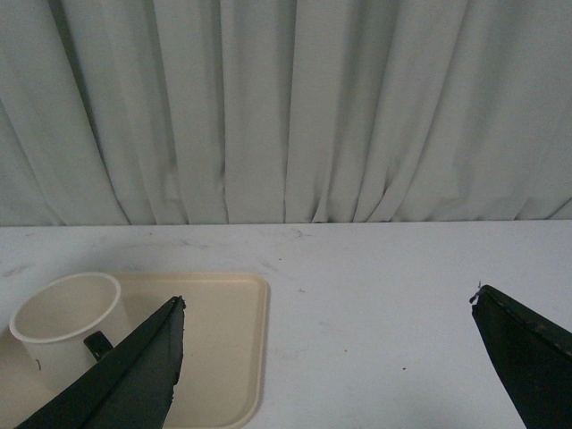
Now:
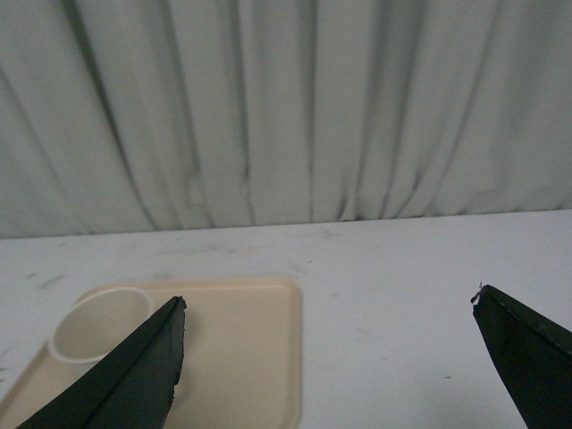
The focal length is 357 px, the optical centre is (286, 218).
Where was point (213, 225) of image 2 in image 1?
[186, 221]
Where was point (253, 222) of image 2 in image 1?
[226, 220]
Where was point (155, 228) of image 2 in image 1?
[127, 222]
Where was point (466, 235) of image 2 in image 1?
[430, 240]
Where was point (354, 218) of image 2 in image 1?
[325, 220]
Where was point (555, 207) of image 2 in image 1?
[513, 218]
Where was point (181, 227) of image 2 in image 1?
[155, 222]
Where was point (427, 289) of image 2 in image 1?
[391, 288]
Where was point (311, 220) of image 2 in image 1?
[283, 220]
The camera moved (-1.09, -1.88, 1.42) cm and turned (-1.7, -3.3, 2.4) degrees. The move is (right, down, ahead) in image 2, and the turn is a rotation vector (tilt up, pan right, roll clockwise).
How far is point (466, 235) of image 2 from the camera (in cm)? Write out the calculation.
Match in image 1: (430, 240)
Lens distortion: small
With the camera's turn undone = (430, 240) rotated by (1.7, 3.3, -2.4) degrees = (455, 223)
Shift in y = 223 - 235 = -12 px
Pixels from centre = 223 - 218 = 5 px
Depth = (focal length · move down - pixels from centre · move ahead) / shift = (357 · (-1.88) - 5 · 1.42) / (-12) = (-671.16 - 7.1) / (-12) = -678.26 / (-12) = 56.5 cm
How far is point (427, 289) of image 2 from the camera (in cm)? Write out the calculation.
Match in image 1: (391, 288)
Lens distortion: small
With the camera's turn undone = (391, 288) rotated by (1.7, 3.3, -2.4) degrees = (416, 273)
Shift in y = 273 - 289 = -16 px
Pixels from centre = 273 - 218 = 55 px
Depth = (focal length · move down - pixels from centre · move ahead) / shift = (357 · (-1.88) - 55 · 1.42) / (-16) = (-671.16 - 78.1) / (-16) = -749.26 / (-16) = 46.8 cm
